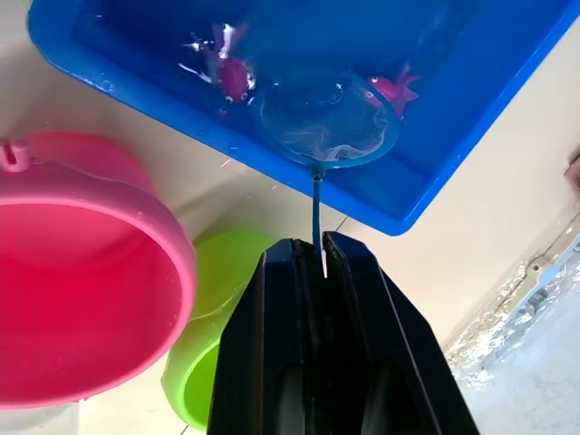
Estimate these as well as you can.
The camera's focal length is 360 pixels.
Operator: depth check: the pink fish at (395, 90) vs the spot at (354, 269), which is farther
1: the pink fish at (395, 90)
2: the spot at (354, 269)
Robot: 1
Operator: What is the distance between the camera and the spot at (215, 188)?
1: 0.229 meters
2: 0.118 meters
Robot: 1
Operator: Ranking the spot at (258, 74) and the spot at (554, 187) by distance from the camera, which comes out farther?
1: the spot at (258, 74)
2: the spot at (554, 187)
Robot: 2
Operator: Quick one: depth of the spot at (165, 316)?
1: 0.559 meters
2: 0.161 meters
3: 0.300 meters
4: 0.087 meters
Robot: 2
Operator: What's the distance from my viewpoint to the spot at (433, 72)?
1: 0.476 meters
2: 0.220 meters
Robot: 2
Operator: Check: the spot at (508, 352) nearer than 0.3 meters to camera?
1: No
2: Yes
Robot: 1
